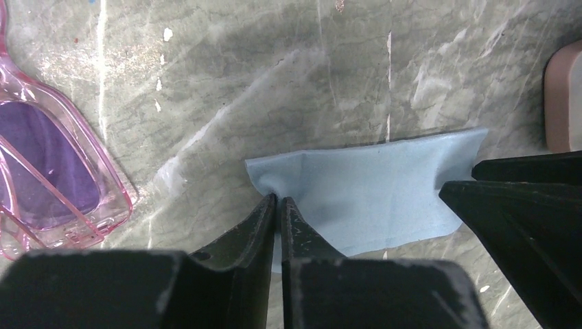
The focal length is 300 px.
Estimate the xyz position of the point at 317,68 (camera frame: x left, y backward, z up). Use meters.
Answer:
(-0.013, -0.138, 0.046)

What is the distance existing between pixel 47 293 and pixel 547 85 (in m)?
0.24

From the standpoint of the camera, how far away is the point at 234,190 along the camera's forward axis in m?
0.15

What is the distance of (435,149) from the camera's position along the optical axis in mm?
165

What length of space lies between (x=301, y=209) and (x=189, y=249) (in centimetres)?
6.1

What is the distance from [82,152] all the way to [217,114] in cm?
5.8

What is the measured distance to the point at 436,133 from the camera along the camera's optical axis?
6.58 inches

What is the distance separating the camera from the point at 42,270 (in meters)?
0.03

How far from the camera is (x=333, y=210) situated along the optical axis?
0.535 feet

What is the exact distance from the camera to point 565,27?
168 millimetres

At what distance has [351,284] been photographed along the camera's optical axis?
0.105 ft

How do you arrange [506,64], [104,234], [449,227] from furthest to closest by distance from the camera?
[449,227] → [506,64] → [104,234]

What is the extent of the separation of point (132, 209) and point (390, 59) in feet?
0.47

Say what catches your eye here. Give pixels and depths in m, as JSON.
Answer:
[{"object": "purple-pink sunglasses", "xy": [48, 171], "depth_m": 0.118}, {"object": "light-blue cloth", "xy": [370, 185], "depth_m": 0.164}]

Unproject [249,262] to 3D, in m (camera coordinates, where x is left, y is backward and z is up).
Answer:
(0.010, -0.069, -0.022)

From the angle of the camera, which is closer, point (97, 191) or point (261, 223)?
point (261, 223)

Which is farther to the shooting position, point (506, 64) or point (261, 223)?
point (506, 64)

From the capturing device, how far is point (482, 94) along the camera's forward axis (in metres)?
0.17
